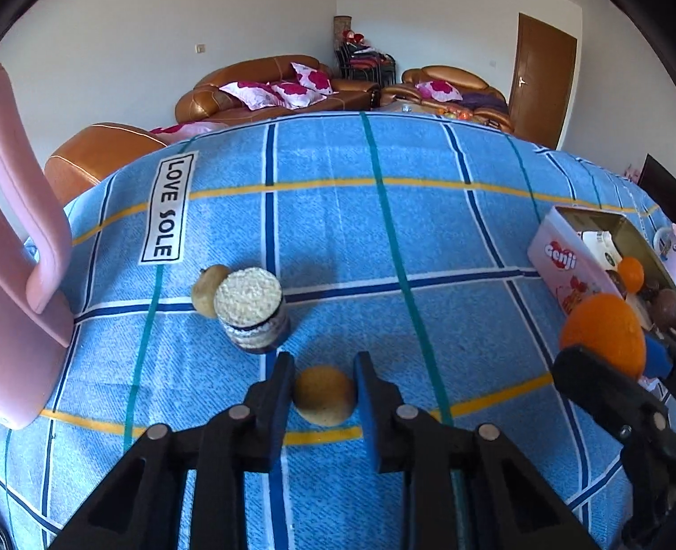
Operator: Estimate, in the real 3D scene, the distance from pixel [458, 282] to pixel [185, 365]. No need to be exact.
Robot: 17 cm
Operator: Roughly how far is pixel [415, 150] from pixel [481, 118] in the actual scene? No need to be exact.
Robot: 307 cm
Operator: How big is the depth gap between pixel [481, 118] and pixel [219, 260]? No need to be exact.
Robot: 216 cm
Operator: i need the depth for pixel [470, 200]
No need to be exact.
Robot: 20 cm
